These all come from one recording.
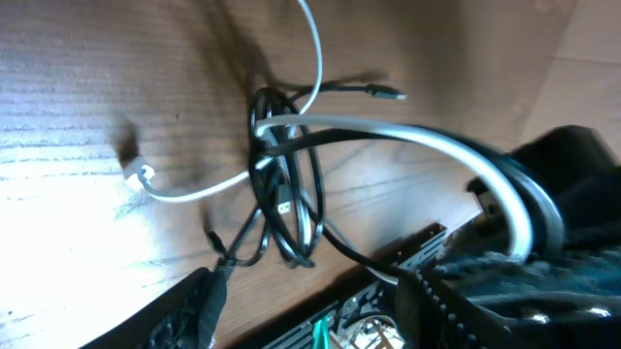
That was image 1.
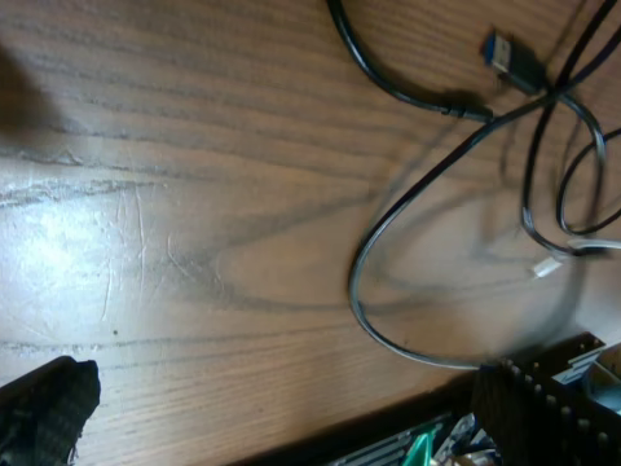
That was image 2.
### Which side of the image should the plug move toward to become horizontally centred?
left

